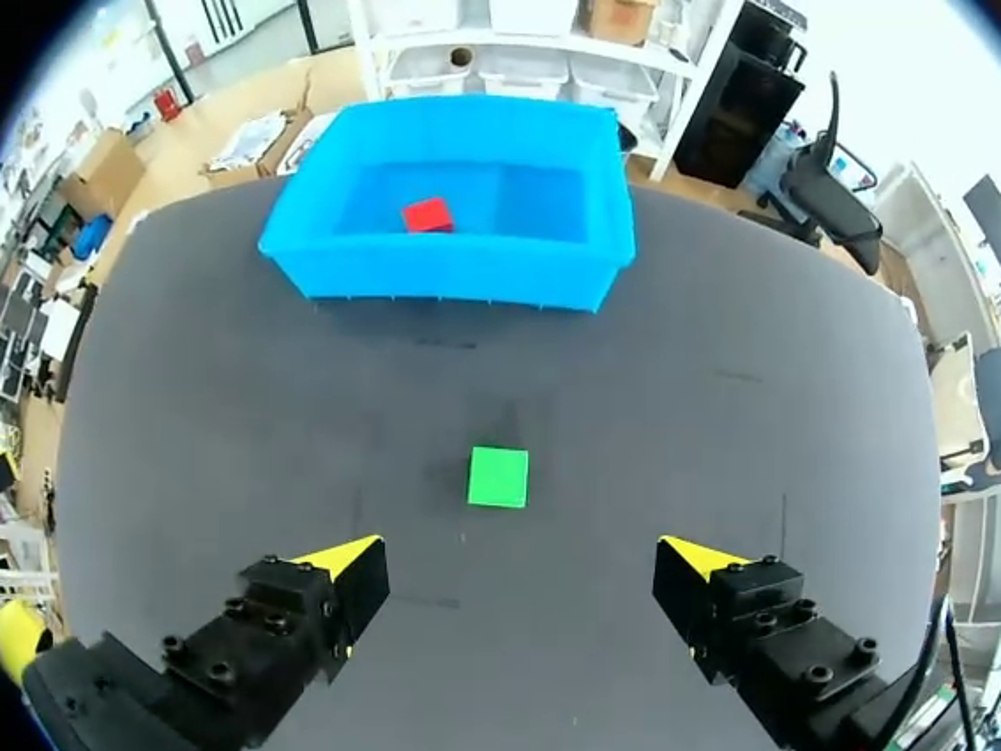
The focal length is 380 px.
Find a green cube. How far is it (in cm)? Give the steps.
Location: (500, 479)
Edge pixels: (468, 475), (528, 480)
Apparent size = √((528 - 468)² + (480 - 475)²) = 60 px
Physical size ≈ 3.0 cm
Distance = focal length × physical size / apparent size = 380 × 3.0 / 60 = 19.0 cm
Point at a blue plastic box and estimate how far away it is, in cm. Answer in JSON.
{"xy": [444, 265], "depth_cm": 20.0}
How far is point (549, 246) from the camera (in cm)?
18.0
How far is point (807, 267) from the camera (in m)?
0.295
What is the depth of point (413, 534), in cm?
20.1
